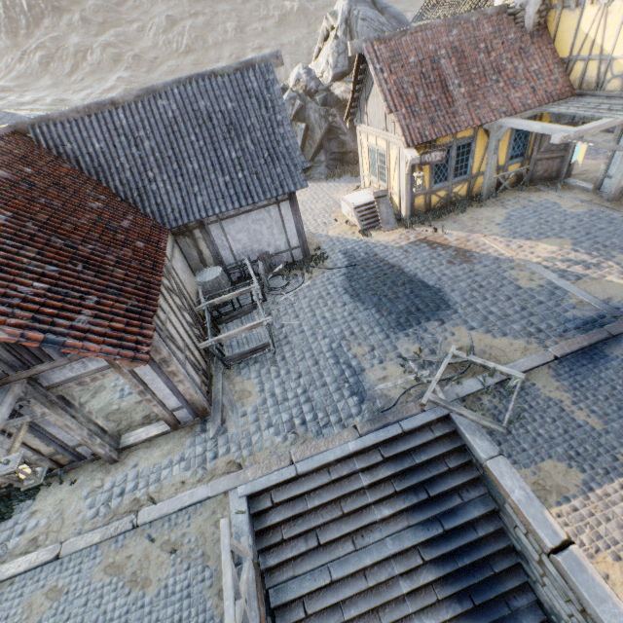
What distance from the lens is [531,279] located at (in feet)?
28.8

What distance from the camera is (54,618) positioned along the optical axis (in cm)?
510

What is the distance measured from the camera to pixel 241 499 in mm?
5902

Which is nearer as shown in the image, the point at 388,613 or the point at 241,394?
the point at 388,613

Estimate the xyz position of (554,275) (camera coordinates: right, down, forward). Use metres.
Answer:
(6.77, -0.99, 8.69)

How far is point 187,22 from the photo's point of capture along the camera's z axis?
190 ft

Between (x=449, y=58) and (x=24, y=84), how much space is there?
6960 cm

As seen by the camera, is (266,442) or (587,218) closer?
(266,442)

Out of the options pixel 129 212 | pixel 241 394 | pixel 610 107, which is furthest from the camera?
pixel 610 107

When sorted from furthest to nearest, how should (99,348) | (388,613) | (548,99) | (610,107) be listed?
(548,99) → (610,107) → (388,613) → (99,348)

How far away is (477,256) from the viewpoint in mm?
10023

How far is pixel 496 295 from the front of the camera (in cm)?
858

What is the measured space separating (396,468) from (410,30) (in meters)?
13.4

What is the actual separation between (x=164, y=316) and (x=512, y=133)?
1346 centimetres

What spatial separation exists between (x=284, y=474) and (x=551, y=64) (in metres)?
15.6

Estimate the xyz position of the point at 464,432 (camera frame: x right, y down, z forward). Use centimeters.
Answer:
(297, 235, 604)

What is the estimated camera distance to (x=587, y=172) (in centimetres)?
1271

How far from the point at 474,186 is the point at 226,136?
962 cm

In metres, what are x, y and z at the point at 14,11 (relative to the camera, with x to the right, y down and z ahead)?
(-55.37, -55.92, 58.00)

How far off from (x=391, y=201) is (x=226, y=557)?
12.5 m

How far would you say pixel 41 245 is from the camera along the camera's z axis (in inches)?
218

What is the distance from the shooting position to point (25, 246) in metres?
5.31

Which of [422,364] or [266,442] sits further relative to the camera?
[422,364]
